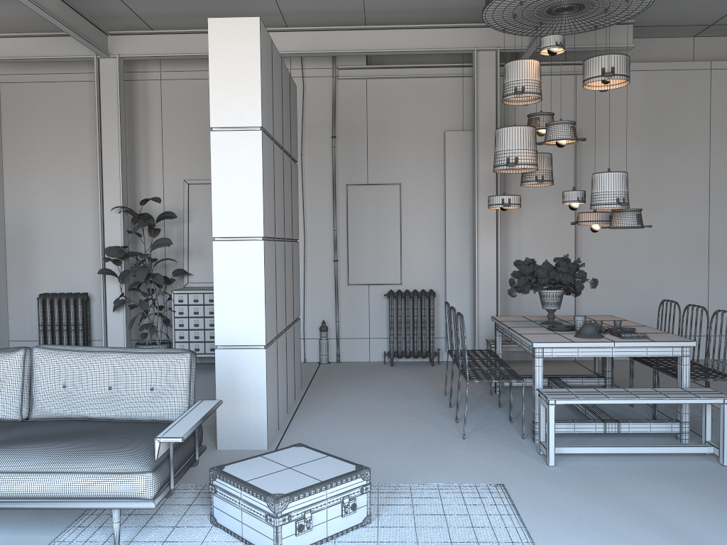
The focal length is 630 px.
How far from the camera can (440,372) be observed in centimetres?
760

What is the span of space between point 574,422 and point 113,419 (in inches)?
130

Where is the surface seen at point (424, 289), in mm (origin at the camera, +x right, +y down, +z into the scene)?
(812, 230, 8324)

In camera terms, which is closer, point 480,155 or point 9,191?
point 480,155

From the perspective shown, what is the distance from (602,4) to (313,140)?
3920 millimetres

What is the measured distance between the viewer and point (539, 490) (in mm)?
3943

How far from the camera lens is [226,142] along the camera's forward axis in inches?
185

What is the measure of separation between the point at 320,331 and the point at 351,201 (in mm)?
1757

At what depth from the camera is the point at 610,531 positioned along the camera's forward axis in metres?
3.37

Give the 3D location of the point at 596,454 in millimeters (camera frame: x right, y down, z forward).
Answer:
(1698, 1330, 4597)

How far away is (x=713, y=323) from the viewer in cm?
824

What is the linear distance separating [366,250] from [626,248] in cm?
340

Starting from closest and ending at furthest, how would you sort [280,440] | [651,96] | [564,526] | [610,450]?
[564,526] < [610,450] < [280,440] < [651,96]

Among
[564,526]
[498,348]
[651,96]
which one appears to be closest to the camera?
[564,526]

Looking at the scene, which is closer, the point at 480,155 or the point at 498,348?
the point at 498,348

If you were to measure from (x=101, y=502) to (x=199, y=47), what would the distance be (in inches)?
236

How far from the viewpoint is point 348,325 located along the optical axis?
27.5ft

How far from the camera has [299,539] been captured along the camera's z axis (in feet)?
10.4

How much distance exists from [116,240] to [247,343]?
3823 millimetres

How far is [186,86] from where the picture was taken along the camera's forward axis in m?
8.30

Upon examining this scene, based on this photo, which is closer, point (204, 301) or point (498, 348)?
point (498, 348)

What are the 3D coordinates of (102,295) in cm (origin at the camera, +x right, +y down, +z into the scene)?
(-320, 28, 773)

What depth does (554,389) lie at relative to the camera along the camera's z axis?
460cm
